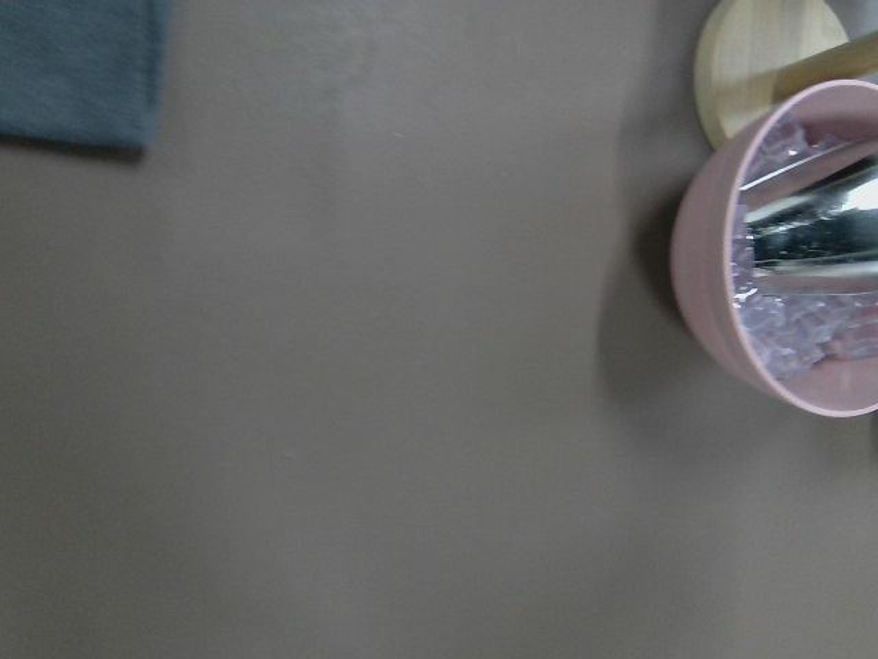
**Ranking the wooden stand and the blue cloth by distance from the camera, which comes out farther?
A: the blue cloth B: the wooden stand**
B

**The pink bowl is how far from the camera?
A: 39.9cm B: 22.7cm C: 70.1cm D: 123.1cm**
A

